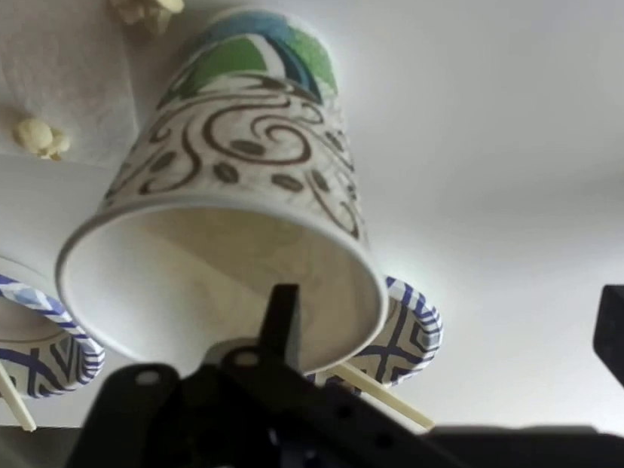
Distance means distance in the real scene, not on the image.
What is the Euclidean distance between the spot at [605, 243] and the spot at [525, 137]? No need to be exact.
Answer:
99 mm.
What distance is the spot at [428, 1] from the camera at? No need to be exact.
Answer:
202 mm.
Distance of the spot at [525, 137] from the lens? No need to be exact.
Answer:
248 mm.
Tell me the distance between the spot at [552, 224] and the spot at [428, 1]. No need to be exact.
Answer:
149 mm.
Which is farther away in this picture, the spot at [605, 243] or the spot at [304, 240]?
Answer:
The spot at [605, 243].
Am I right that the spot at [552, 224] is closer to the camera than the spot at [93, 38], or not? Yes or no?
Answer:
No.
